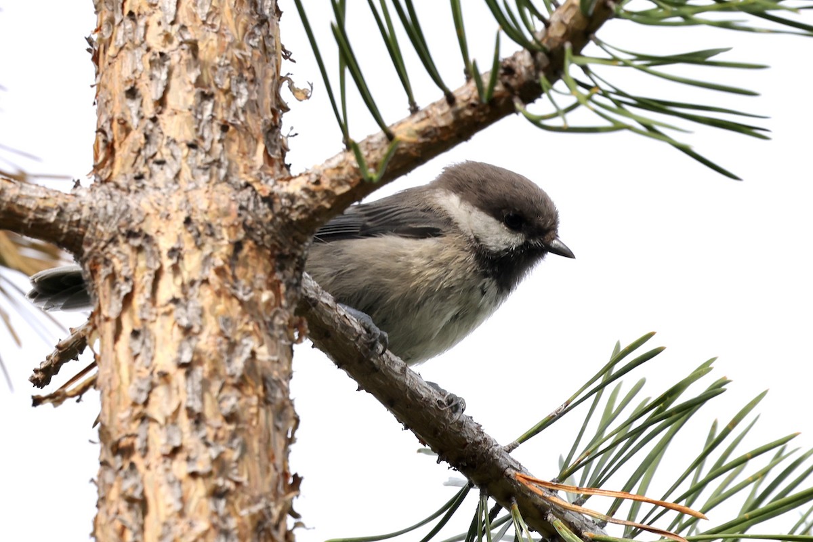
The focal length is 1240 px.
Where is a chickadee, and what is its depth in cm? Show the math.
Position in the image: (410, 255)
Opposite edges: (36, 304), (557, 235)
Apparent span = √((557 − 36)² + (304 − 235)²) = 526 px
Actual span ≈ 13.9 cm
Depth = focal length × actual span ÷ apparent span = 1240 × 13.9 ÷ 526 = 32.8 cm
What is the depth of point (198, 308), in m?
0.19
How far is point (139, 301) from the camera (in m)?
0.20
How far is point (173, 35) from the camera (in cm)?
21.0
